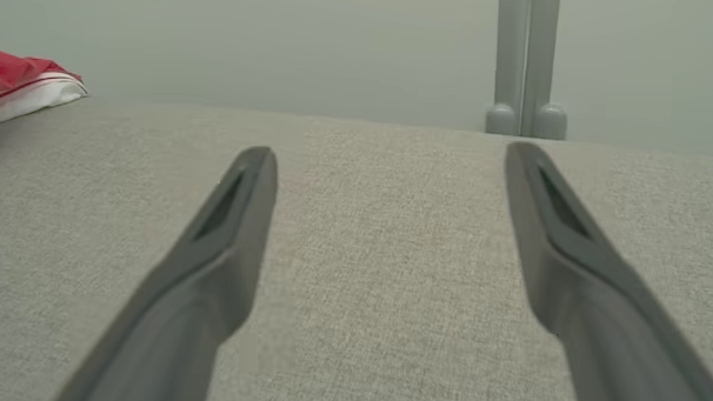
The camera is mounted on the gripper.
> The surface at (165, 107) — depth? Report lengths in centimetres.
Maybe 49.0 centimetres.
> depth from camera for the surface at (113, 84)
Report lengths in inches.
Estimated at 33.3 inches.
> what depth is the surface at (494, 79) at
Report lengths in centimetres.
I'd estimate 69.9 centimetres.
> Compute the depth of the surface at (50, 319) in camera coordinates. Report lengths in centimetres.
Depth: 29.2 centimetres.
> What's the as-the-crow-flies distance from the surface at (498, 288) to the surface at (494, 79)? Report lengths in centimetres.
Roughly 46.4 centimetres in a straight line.
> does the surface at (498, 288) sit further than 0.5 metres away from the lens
No.
